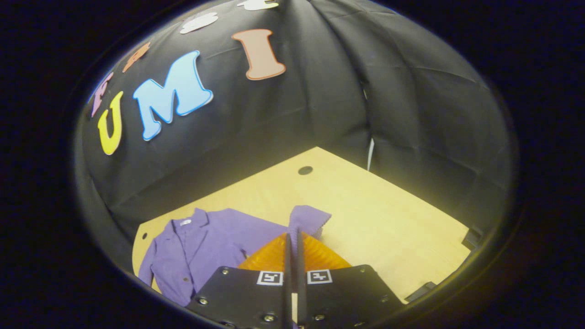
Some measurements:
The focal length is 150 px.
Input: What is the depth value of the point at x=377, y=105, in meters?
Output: That's 0.47 meters.
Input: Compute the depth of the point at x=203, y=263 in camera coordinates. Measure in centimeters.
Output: Its depth is about 23 centimeters.
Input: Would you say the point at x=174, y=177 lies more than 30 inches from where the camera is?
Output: No
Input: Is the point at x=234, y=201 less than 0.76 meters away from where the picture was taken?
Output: Yes
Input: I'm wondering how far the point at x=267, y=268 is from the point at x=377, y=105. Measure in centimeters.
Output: ~64 centimeters
